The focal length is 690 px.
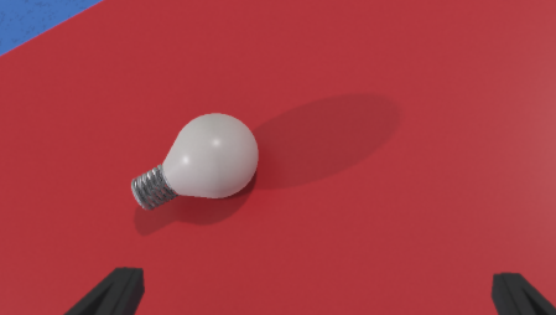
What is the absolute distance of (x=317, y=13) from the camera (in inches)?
10.86

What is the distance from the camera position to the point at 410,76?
0.252 metres

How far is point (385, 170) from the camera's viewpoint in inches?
9.61

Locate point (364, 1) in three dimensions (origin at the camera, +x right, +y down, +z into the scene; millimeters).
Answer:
(35, -62, 269)

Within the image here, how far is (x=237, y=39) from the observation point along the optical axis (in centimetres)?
28.6

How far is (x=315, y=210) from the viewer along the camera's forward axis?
25.0 cm

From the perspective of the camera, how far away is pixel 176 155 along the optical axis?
0.246m

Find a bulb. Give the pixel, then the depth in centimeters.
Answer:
(201,163), 23.9 centimeters

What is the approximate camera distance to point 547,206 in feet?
0.720

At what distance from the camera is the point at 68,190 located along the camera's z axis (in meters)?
0.293
